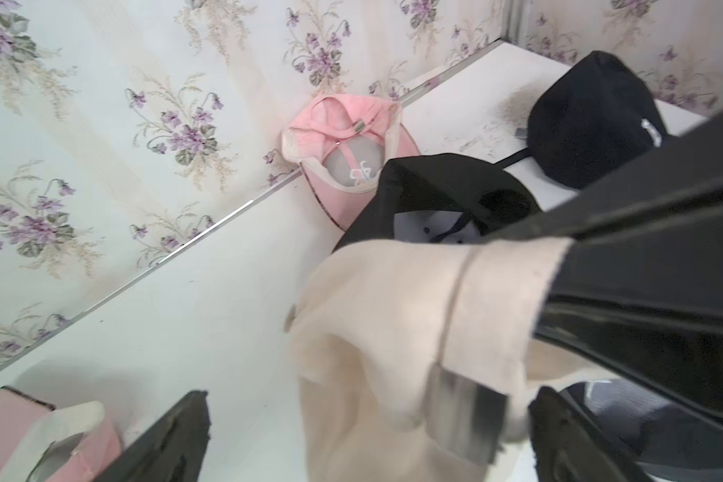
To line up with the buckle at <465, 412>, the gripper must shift right.
